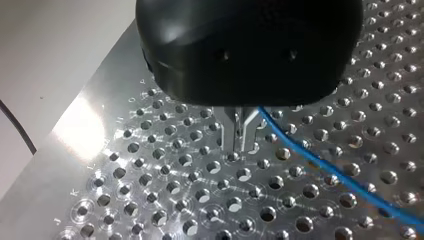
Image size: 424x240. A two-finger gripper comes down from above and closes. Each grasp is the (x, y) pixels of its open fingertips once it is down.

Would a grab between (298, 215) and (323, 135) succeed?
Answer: No

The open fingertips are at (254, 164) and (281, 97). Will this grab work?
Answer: Yes

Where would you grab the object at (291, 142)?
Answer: [[234, 120], [306, 145]]

